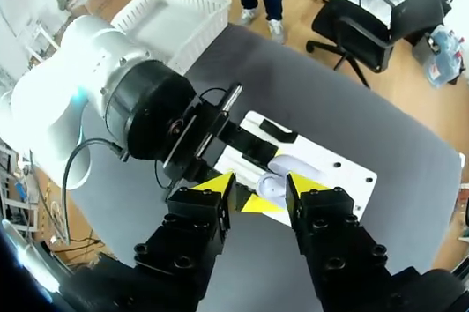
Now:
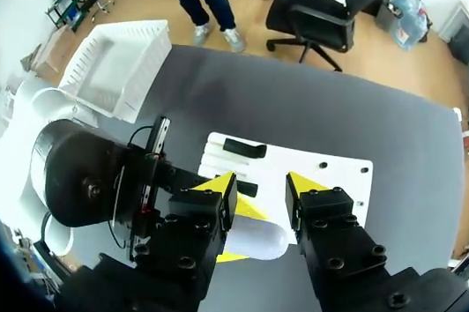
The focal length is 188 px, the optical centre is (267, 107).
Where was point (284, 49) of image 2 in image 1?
[321, 53]
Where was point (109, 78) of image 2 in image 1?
[158, 37]
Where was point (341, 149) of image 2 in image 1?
[355, 155]
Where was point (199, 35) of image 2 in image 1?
[244, 18]
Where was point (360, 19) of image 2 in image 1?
[399, 45]
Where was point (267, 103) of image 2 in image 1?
[304, 99]
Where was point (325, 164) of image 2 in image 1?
[339, 164]
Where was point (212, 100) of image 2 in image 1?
[257, 83]
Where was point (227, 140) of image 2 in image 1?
[265, 121]
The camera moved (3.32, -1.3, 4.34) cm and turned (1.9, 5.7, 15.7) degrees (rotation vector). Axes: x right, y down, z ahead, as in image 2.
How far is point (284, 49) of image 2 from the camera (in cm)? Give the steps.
Same point in image 1: (321, 53)
Lens distortion: small
Corrected for the turn = (321, 53) rotated by (-1.9, -5.7, -15.7) degrees = (286, 51)
Shift in x = 286 − 284 = 2 px, too small to triangulate
Depth ≈ 140.2 cm
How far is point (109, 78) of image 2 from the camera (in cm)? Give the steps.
Same point in image 1: (158, 37)
Lens distortion: too large to triangulate
Depth ≈ 37.0 cm
